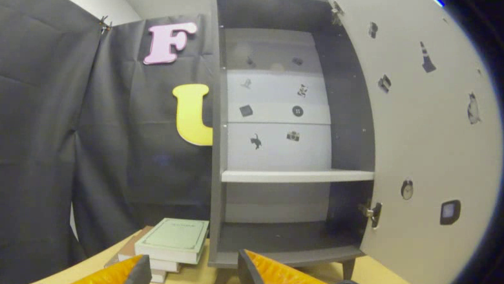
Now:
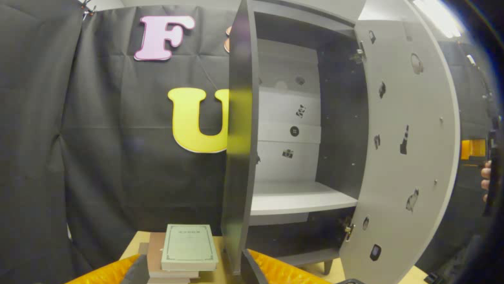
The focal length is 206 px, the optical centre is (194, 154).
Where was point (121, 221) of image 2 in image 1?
[123, 215]
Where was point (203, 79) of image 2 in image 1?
[206, 76]
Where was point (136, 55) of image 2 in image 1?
[145, 60]
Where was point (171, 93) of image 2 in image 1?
[175, 90]
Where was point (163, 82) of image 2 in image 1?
[169, 82]
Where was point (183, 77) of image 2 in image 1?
[188, 76]
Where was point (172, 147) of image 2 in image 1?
[176, 141]
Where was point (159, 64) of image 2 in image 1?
[166, 66]
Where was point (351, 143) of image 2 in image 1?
[357, 107]
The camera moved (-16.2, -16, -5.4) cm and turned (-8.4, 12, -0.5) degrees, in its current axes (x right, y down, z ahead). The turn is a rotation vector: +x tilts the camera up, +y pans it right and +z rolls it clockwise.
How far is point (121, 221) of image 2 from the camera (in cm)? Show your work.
Match in image 1: (123, 215)
Lens distortion: too large to triangulate
Depth ≈ 87.2 cm
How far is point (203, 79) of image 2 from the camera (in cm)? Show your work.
Match in image 1: (206, 76)
Lens distortion: too large to triangulate
Depth ≈ 88.7 cm
